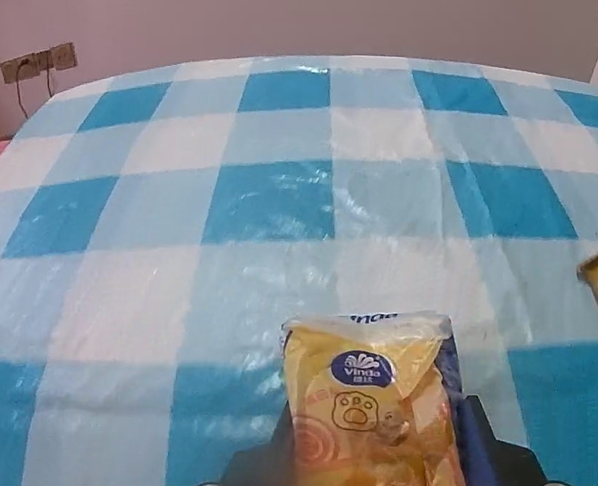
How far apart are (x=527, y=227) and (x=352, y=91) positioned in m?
0.147

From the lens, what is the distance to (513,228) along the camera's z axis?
0.597 ft

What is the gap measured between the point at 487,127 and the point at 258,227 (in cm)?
15.3

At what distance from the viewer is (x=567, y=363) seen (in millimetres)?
133

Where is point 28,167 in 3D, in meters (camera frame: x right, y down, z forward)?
(-0.176, -0.053, 0.245)

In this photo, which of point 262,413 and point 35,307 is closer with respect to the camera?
point 262,413

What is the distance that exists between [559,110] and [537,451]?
24.8cm

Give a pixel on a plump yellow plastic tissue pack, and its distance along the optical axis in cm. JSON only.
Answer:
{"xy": [375, 449], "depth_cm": 10.0}

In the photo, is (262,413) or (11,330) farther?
(11,330)

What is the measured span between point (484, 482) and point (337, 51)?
4.321ft

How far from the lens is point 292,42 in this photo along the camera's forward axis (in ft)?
4.035

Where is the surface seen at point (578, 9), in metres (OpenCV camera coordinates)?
(0.782, -0.740, 1.005)

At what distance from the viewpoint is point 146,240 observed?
189 mm

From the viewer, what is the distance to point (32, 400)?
13.7 centimetres

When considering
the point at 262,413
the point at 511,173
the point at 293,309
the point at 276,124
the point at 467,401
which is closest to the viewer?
the point at 467,401

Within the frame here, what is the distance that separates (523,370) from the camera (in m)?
0.133

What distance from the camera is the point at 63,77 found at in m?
1.320

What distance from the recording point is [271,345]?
5.84 inches
